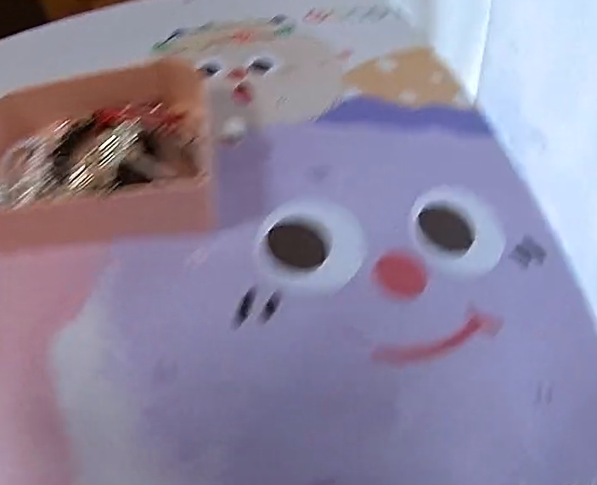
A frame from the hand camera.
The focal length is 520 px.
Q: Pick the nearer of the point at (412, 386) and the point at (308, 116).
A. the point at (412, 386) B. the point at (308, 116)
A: A
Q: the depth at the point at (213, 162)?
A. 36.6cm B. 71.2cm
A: A
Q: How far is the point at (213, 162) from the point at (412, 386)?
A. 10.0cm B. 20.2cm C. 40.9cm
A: B
